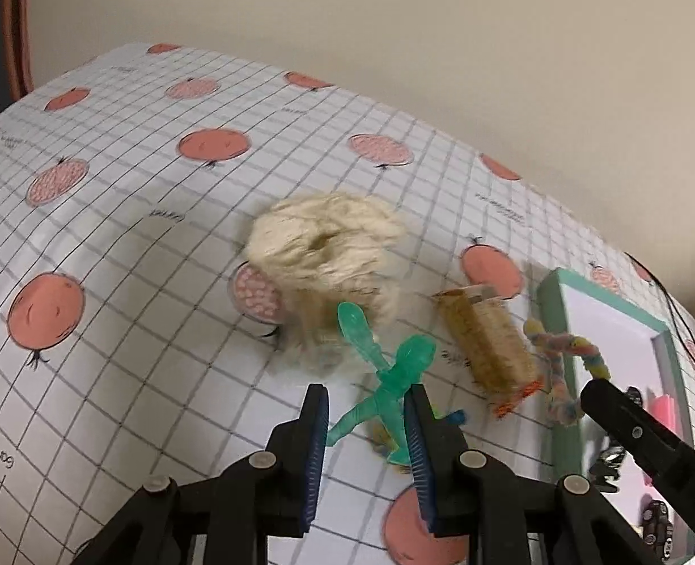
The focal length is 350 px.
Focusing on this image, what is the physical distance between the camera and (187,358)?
0.189 m

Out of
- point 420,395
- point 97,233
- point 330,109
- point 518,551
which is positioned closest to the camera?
point 518,551

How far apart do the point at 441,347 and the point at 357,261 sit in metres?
0.094

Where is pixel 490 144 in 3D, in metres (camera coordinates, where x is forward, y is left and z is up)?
(0.458, -0.208, 0.208)

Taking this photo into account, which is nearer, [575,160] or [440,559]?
[440,559]

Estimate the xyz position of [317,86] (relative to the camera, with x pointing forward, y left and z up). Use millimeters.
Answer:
(431, 44, 273)

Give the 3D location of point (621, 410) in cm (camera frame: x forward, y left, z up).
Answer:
(11.0, -12.0, -5.4)

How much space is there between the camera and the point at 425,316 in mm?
251

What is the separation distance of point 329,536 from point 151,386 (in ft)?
0.429

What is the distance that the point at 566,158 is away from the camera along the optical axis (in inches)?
16.81

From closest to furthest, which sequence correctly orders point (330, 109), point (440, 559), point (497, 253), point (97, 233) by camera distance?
1. point (440, 559)
2. point (97, 233)
3. point (497, 253)
4. point (330, 109)

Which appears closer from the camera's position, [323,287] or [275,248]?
[323,287]

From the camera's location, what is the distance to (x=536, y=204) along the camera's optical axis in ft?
1.324

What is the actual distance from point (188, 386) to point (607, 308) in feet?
1.308

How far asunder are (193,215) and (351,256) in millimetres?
143

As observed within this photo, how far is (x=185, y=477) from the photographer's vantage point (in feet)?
0.492

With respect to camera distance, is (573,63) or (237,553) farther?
(573,63)

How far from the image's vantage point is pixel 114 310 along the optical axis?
192mm

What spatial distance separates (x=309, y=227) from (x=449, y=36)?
0.387 meters

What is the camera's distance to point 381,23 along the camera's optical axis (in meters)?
0.399

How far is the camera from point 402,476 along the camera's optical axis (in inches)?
7.06

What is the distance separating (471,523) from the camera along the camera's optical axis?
2.38 inches

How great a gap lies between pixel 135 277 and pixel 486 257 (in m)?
0.295
